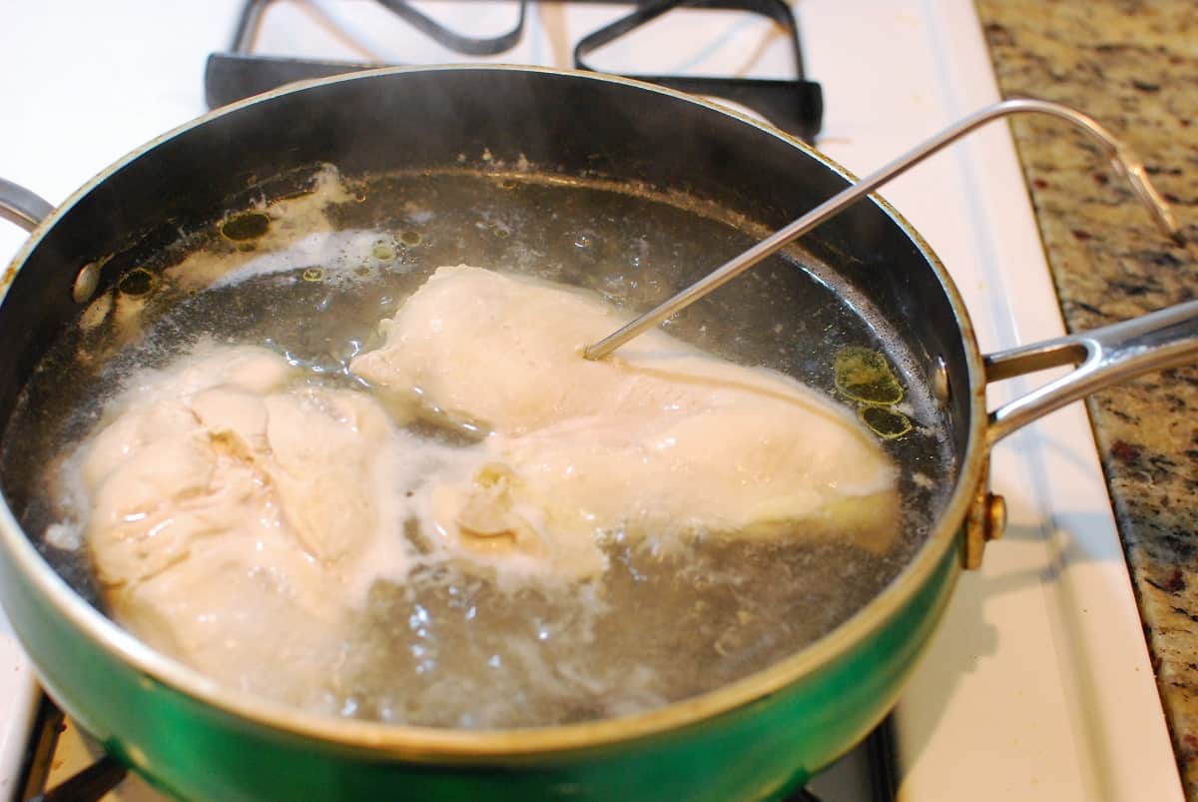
the spot at pixel <1141, 445>/the chicken breast @ <615, 432> farther from lens ... The spot at pixel <1141, 445>
the spot at pixel <289, 122> depth (from camera) ... 52cm
closer to viewer the spot at pixel <58, 171> vs the spot at pixel <1073, 663> ... The spot at pixel <1073, 663>
the spot at pixel <58, 171> ↔ the chicken breast @ <615, 432> distance ... 26cm
d(the spot at pixel <289, 122>, the spot at pixel <1073, 663>) ... 30cm
